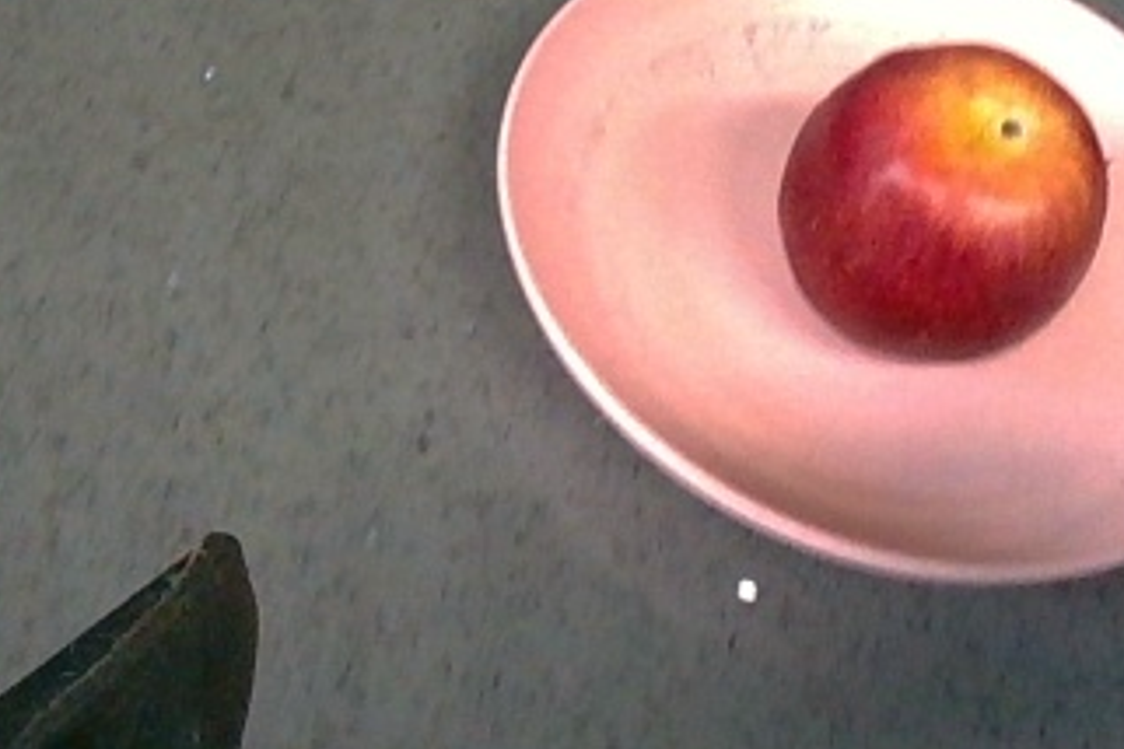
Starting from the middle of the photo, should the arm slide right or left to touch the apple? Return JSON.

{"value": "right"}

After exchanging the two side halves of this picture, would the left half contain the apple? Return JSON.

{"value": "yes"}

